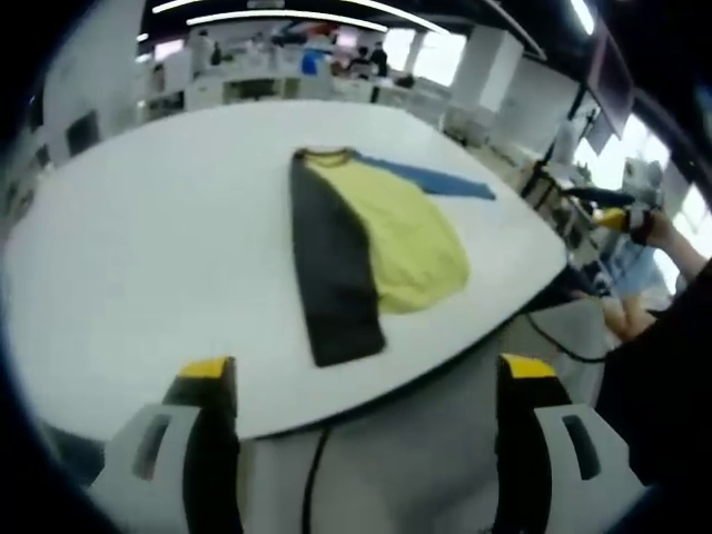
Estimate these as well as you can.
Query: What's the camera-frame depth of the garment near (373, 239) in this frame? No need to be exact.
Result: Approx. 36 cm
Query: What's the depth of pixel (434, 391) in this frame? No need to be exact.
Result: Approx. 24 cm
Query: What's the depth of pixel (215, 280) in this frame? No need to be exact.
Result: Approx. 27 cm
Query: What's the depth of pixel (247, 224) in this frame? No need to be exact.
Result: Approx. 34 cm
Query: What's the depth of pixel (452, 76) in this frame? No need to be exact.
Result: Approx. 356 cm
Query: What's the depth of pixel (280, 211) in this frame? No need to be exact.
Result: Approx. 38 cm
